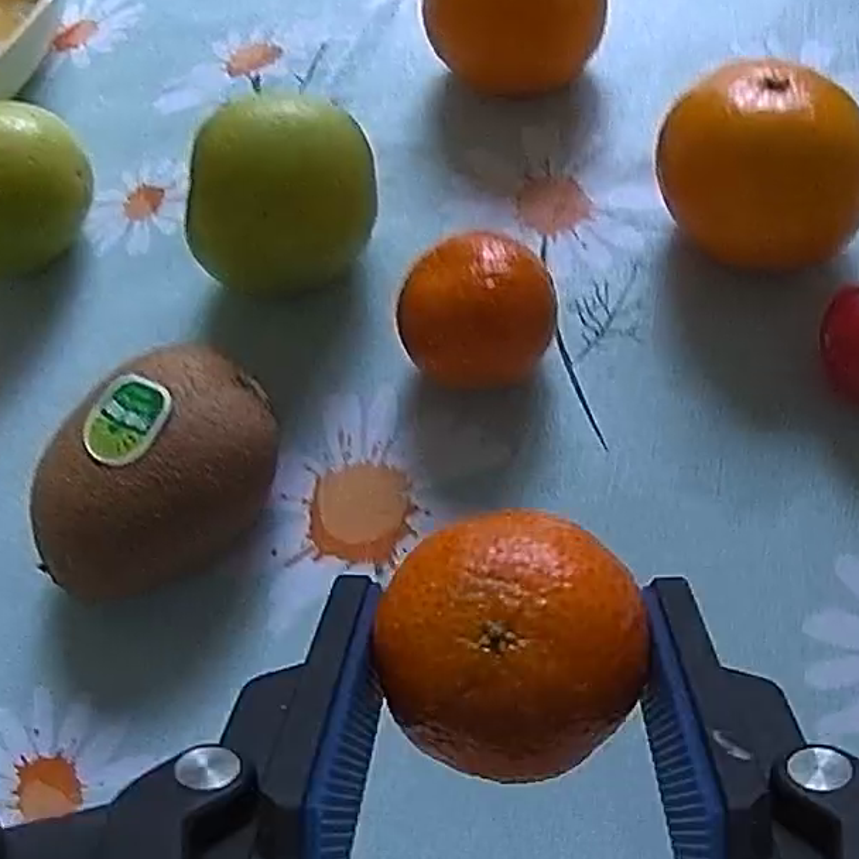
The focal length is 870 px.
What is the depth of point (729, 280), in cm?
22.6
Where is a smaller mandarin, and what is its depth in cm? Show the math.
Position in the image: (475, 310)
Endpoints: (396, 310), (557, 310)
Span in the image = 557 - 396 = 161 px
True span ~ 3.7 cm
Depth = focal length * true span / span in the image = 870 * 3.7 / 161 = 20.0 cm
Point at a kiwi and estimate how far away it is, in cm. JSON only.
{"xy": [157, 469], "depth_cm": 16.9}
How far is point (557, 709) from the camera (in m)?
0.09
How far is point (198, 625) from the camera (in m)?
0.18
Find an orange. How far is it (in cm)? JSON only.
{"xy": [765, 161], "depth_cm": 19.3}
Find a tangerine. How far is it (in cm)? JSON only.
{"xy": [510, 646], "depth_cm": 9.0}
